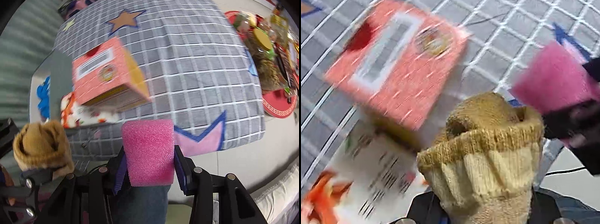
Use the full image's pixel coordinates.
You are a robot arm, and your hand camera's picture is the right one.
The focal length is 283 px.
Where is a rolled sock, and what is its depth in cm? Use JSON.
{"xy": [484, 191], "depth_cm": 7.7}
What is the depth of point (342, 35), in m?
0.34
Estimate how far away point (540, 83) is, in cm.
18.3
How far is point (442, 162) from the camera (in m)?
0.08
